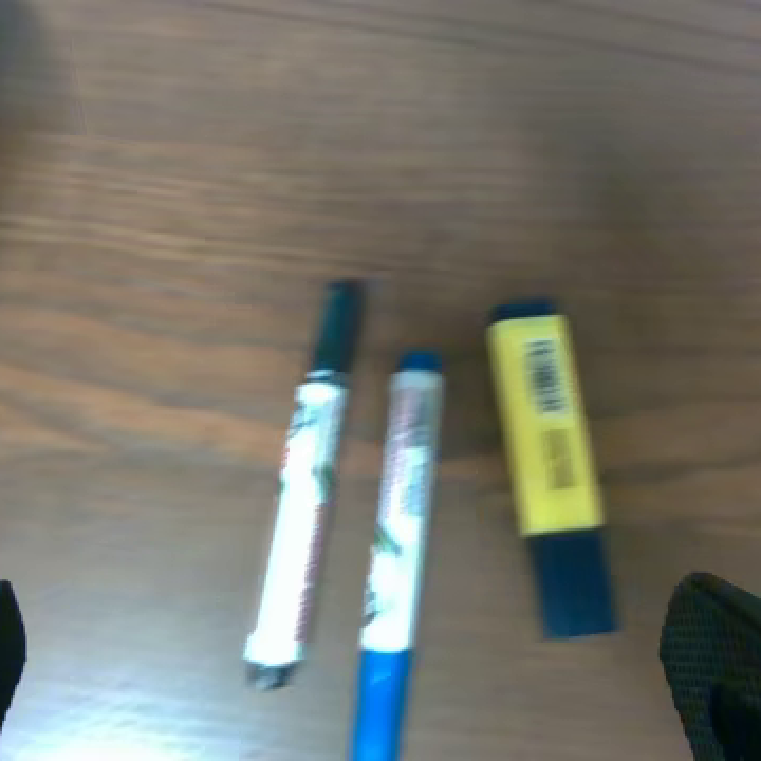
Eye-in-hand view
Prompt: how far till the fingertips are even with the yellow highlighter at pixel 559,504
a. 0.178 m
b. 0.266 m
c. 0.400 m
d. 0.118 m
Response: d.

Prompt: How much more forward travel do the fingers need to be level with the blue-and-white marker at pixel 417,381?
a. 0.073 m
b. 0.146 m
Response: b.

Prompt: The yellow highlighter at pixel 559,504 sideways from the fingers: how far?
a. left: 0.074 m
b. right: 0.074 m
Response: b.

Prompt: Is the gripper lined up with the blue-and-white marker at pixel 417,381 to within 0.017 m?
a. Yes
b. No
Response: b.

